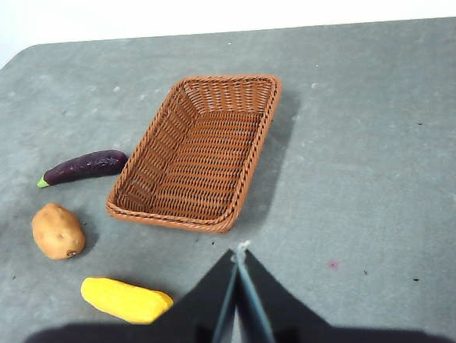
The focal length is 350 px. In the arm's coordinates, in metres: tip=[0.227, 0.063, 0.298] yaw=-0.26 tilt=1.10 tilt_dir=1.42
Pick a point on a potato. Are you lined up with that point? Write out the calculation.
Potato: pixel (58, 230)
Spot straight below the gripper: below the image
Offset right in the image ≈ -0.303 m
Offset up in the image ≈ 0.204 m
Image right, in the arm's axes = (cos(yaw), sin(yaw)) = (cos(-0.26), sin(-0.26)) = (0.966, -0.257)
Image up, in the arm's axes = (-sin(yaw), cos(yaw)) = (0.257, 0.966)
Move = offset right × image right + offset up × image up = -0.303 × (0.966, -0.257) + 0.204 × (0.257, 0.966) = (-0.240, 0.275) m
Target = tip + move = (0.227, 0.063) + (-0.240, 0.275) = (-0.013, 0.338) m
Distance to move = √((-0.240)² + 0.275²) = 0.365 m
Lined up (within 0.02 m)? 0.365 ≥ 0.02, so no
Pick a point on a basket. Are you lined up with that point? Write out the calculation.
Basket: pixel (256, 145)
Spot straight below the gripper: below the image
Offset right in the image ≈ -0.023 m
Offset up in the image ≈ 0.290 m
Image right, in the arm's axes = (cos(yaw), sin(yaw)) = (cos(-0.26), sin(-0.26)) = (0.966, -0.257)
Image up, in the arm's axes = (-sin(yaw), cos(yaw)) = (0.257, 0.966)
Move = offset right × image right + offset up × image up = -0.023 × (0.966, -0.257) + 0.290 × (0.257, 0.966) = (0.052, 0.286) m
Target = tip + move = (0.227, 0.063) + (0.052, 0.286) = (0.279, 0.349) m
Distance to move = √(0.052² + 0.286²) = 0.291 m
Lined up (within 0.02 m)? 0.291 ≥ 0.02, so no
